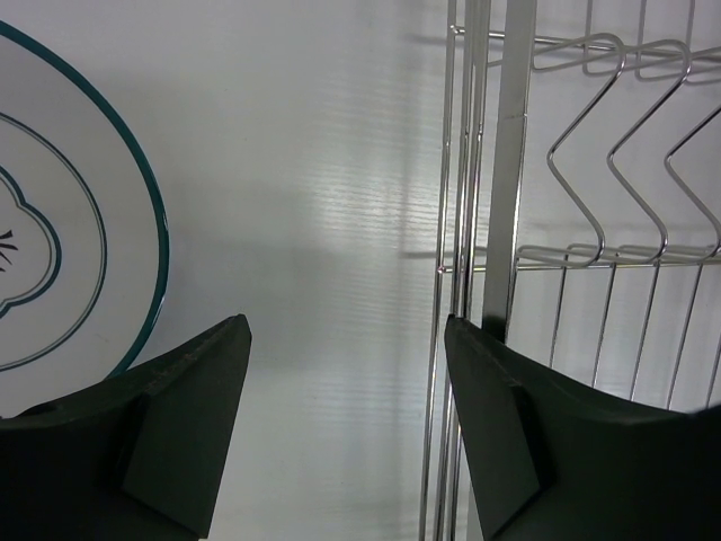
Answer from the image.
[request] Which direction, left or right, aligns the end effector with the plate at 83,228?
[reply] left
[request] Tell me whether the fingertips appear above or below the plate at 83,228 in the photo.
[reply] below
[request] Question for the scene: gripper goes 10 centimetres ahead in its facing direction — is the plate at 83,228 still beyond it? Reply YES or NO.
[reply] NO
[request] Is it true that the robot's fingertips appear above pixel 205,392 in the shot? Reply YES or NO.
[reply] YES
